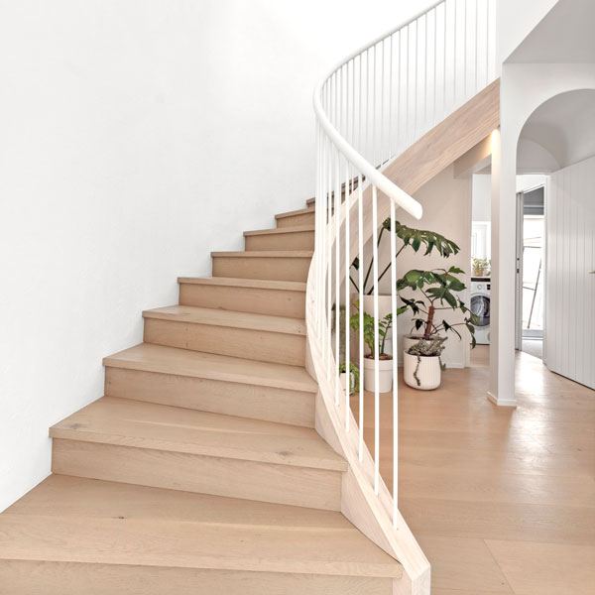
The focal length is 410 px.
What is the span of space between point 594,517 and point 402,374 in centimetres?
222

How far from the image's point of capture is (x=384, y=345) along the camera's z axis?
137 inches

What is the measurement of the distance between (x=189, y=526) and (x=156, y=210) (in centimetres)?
161

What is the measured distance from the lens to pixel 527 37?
2.46m

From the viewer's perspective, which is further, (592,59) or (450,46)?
(450,46)

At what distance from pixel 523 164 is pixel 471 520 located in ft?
11.4

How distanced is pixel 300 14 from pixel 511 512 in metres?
4.14

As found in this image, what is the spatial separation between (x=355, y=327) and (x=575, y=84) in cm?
221

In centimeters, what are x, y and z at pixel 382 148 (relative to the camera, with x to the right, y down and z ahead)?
(75, -132, 366)

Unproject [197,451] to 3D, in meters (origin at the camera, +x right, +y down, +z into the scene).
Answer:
(-0.32, 0.50, 1.34)

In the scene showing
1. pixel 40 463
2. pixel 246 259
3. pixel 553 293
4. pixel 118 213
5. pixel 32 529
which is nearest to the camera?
pixel 32 529

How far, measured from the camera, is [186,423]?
1513 millimetres

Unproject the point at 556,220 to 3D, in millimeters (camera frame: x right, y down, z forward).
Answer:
(2337, -693, 3721)

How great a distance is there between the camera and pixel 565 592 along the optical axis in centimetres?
115

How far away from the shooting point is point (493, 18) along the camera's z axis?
144 inches

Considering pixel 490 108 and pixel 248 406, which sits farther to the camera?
pixel 490 108

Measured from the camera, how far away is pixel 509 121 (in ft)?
9.12

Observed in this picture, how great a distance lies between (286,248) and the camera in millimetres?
2879

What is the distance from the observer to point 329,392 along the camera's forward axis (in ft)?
4.92

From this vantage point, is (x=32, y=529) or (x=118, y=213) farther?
(x=118, y=213)

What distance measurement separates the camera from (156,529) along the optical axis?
115cm

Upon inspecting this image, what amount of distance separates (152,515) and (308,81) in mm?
3746

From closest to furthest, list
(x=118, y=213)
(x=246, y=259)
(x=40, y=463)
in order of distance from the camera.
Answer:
(x=40, y=463)
(x=118, y=213)
(x=246, y=259)
